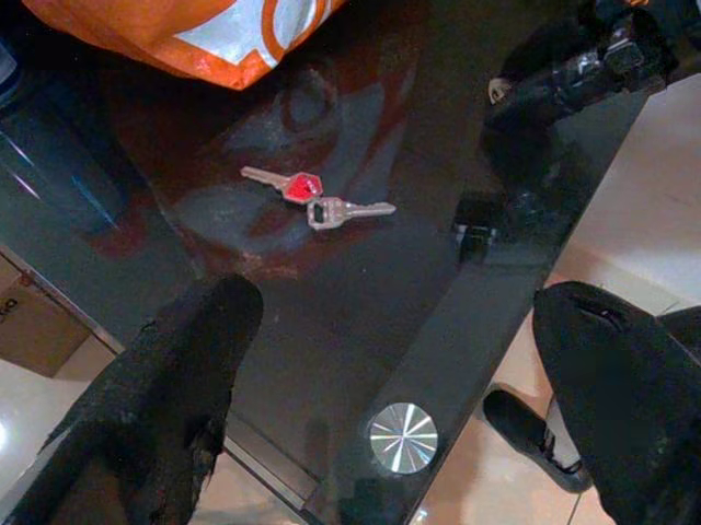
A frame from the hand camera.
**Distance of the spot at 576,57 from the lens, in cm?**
The camera depth at the spot at 576,57 is 21.2cm.

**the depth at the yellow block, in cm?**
I can't see the yellow block here.

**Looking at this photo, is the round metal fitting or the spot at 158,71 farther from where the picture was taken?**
From the camera's viewpoint, the farther of the round metal fitting and the spot at 158,71 is the spot at 158,71.

